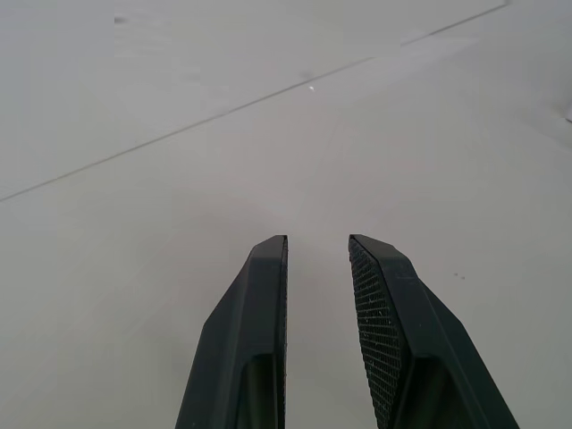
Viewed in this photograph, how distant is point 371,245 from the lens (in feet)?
0.282

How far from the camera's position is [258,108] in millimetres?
267

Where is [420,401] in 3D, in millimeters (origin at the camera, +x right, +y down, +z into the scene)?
(23, 32, 61)

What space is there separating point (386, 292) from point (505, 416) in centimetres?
2.6

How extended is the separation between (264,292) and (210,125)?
209 mm

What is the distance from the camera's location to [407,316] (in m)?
0.063

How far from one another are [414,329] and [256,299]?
2.9 centimetres

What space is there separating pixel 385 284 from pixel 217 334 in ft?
0.111

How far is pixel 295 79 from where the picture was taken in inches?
11.52

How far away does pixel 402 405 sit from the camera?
62 mm

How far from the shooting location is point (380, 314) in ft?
0.230

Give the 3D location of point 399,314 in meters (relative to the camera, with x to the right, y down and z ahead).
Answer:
(0.020, 0.018, 0.063)

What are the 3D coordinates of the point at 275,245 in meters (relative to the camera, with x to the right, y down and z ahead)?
(-0.003, 0.007, 0.085)

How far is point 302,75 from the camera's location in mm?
297

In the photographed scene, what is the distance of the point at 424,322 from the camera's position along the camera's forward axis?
0.063 m

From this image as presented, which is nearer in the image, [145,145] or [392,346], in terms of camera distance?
[392,346]

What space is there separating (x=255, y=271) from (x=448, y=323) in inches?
1.50

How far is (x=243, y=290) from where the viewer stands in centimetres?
7.1
